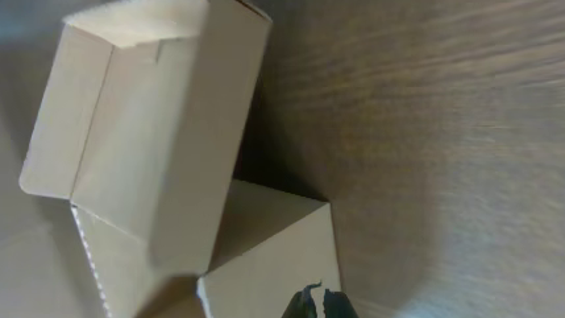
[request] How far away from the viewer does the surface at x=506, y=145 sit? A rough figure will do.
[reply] It's 18 cm away.
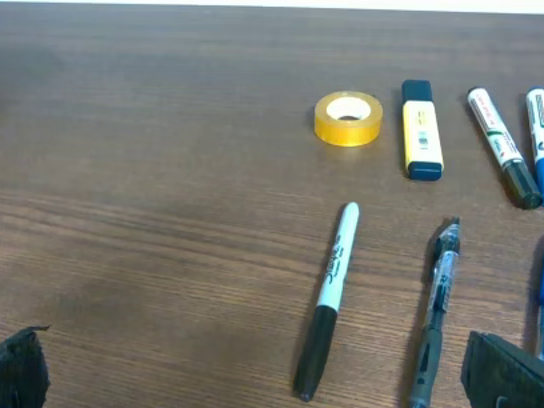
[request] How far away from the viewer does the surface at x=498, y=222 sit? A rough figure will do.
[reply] It's 29 cm away.
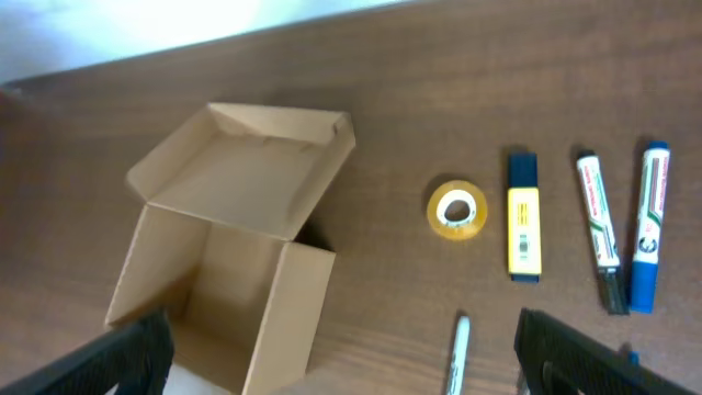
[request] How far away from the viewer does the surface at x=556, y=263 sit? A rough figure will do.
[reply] It's 31 cm away.
